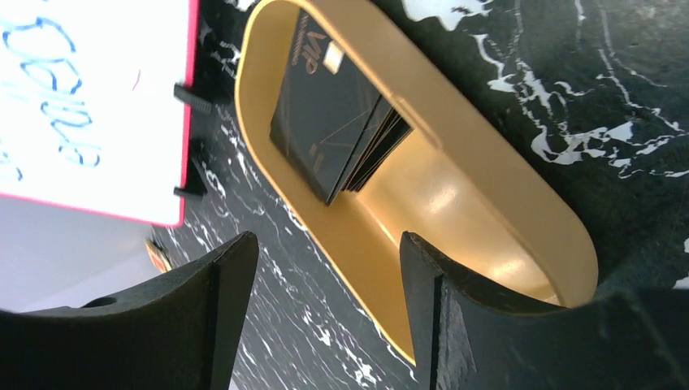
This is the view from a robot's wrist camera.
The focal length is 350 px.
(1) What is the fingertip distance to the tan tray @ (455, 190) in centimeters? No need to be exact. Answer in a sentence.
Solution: That's about 7 centimeters.
